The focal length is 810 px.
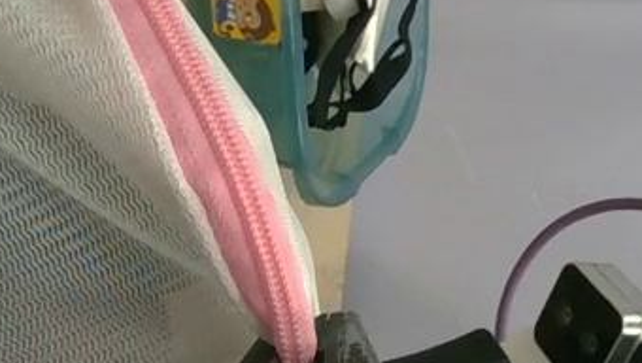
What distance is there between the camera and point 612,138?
73.0 centimetres

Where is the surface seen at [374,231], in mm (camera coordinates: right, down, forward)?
(56, 51, 822)

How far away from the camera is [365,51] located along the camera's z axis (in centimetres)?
50.9

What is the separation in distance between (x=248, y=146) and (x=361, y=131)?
0.483 meters

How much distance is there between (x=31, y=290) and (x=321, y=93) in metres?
0.374

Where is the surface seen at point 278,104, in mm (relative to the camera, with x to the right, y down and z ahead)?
(-24, -44, 477)

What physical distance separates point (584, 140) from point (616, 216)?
7.5 cm

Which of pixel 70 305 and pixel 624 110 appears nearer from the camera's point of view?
pixel 70 305

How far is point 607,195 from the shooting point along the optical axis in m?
0.734

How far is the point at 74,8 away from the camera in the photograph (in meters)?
0.130

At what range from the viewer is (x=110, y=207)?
0.137m

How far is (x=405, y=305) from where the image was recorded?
2.669 feet

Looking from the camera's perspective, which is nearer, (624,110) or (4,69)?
(4,69)

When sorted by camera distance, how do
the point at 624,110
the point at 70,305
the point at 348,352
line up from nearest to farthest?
the point at 348,352
the point at 70,305
the point at 624,110

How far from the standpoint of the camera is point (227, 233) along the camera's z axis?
0.383ft

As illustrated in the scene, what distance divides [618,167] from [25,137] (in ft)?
2.206

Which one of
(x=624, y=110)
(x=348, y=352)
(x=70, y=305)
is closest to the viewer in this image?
(x=348, y=352)

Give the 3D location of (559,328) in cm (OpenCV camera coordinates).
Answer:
(9.7, 6.0, 32.5)

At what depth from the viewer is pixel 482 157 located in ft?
2.551

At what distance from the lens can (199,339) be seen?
14.5 cm

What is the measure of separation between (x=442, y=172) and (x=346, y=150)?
0.803 feet

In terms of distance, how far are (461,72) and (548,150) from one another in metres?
0.112
